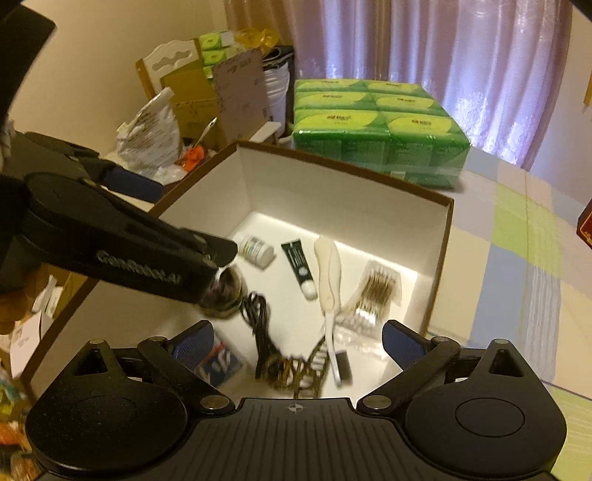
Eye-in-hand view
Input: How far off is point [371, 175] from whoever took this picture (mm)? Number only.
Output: 254
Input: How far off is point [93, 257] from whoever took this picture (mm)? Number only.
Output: 75
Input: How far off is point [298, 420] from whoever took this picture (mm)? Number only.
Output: 52
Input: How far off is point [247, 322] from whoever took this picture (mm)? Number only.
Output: 285
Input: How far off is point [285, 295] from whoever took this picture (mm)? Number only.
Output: 307
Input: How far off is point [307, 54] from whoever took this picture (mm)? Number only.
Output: 1241
